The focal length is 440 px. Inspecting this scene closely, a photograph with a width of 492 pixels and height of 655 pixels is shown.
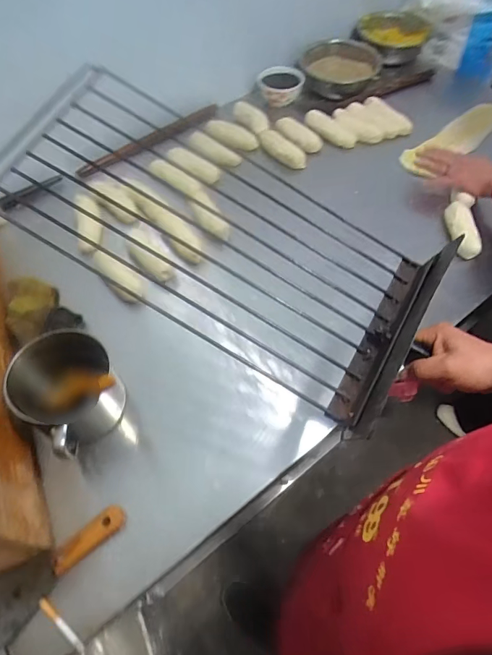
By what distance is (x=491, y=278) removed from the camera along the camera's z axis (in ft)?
2.714

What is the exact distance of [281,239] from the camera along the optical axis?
1.790 ft

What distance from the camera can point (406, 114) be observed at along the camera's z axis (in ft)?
3.701

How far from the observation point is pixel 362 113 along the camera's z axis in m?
1.103

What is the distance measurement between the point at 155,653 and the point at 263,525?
418 mm

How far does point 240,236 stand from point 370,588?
1.278 feet

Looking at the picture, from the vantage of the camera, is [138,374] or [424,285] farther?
[138,374]

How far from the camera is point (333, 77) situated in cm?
116.2

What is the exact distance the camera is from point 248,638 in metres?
1.177

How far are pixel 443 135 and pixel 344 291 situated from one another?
736 mm

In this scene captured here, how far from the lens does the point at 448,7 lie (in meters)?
1.358

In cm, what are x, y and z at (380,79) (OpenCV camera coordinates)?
(35.7, -65.6, 115.9)

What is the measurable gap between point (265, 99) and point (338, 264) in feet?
2.569

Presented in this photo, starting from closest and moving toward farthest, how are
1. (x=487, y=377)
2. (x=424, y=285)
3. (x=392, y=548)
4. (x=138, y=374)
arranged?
1. (x=392, y=548)
2. (x=487, y=377)
3. (x=424, y=285)
4. (x=138, y=374)

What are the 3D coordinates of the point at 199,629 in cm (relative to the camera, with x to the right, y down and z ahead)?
(-12.4, 80.3, 116.5)

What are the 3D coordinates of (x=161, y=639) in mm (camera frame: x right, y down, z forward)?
(-216, 801, 1124)

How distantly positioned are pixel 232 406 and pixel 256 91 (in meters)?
0.894

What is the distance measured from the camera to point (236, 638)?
1170 mm

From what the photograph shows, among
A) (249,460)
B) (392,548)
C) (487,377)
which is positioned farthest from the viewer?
(249,460)

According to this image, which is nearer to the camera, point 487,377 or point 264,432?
point 487,377

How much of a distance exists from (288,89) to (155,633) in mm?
1450

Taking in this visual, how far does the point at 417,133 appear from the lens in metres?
1.111
